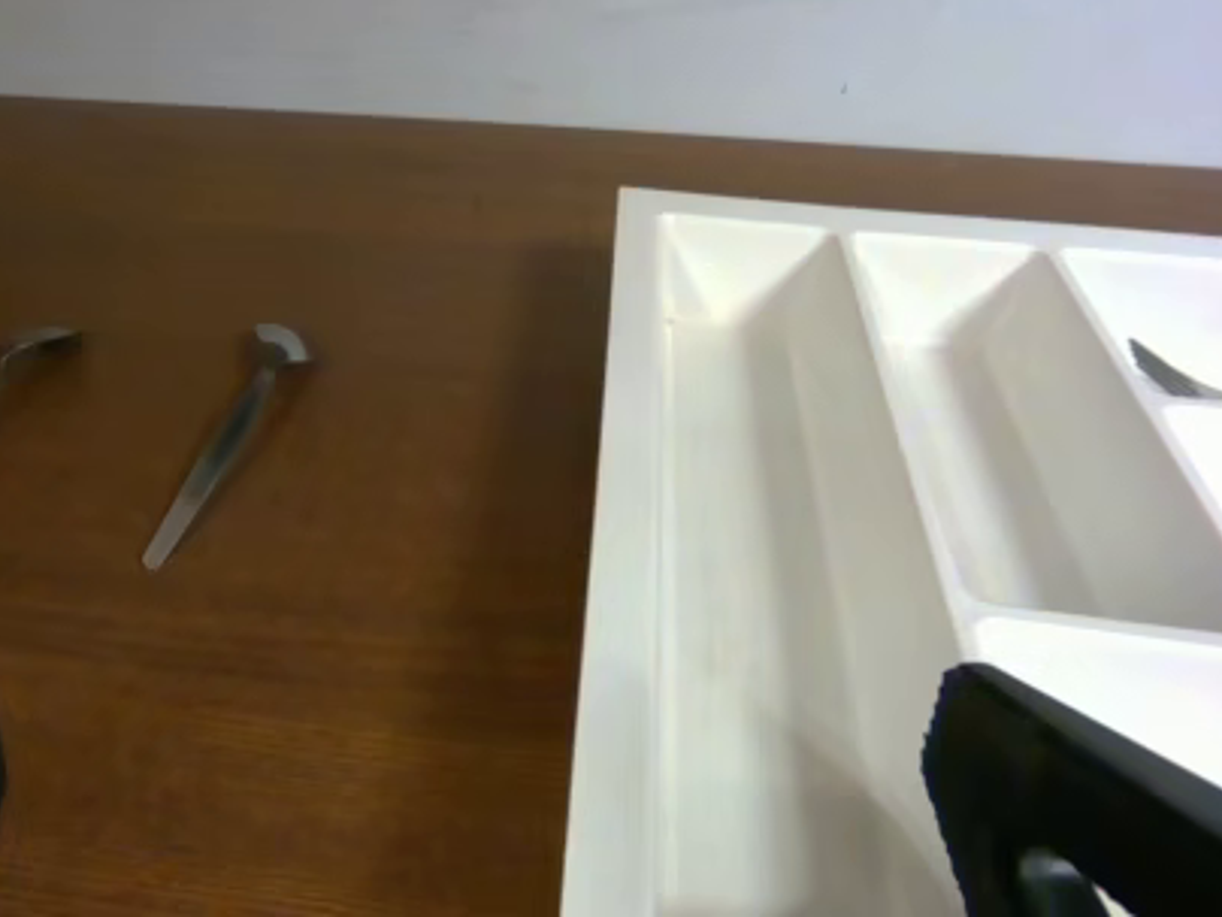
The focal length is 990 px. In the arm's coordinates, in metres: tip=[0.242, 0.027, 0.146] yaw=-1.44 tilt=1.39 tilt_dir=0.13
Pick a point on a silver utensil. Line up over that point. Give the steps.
Silver utensil: at (276, 343)
Going straight down, the gripper lands: below the picture
Gap right in the picture ≈ -0.079 m
Gap up in the picture ≈ 0.286 m
Picture right, in the arm's axes = (cos(yaw), sin(yaw)) = (cos(-1.44), sin(-1.44)) = (0.130, -0.991)
Picture up, in the arm's axes = (-sin(yaw), cos(yaw)) = (0.991, 0.130)
Move = gap right × picture right + gap up × picture up = -0.079 × (0.130, -0.991) + 0.286 × (0.991, 0.130) = (0.273, 0.115) m
New position = tip + move = (0.242, 0.027) + (0.273, 0.115) = (0.515, 0.142) m
Distance to move = √(0.273² + 0.115²) = 0.296 m
Lined up to begin with (within 0.02 m)? 0.296 ≥ 0.02, so no
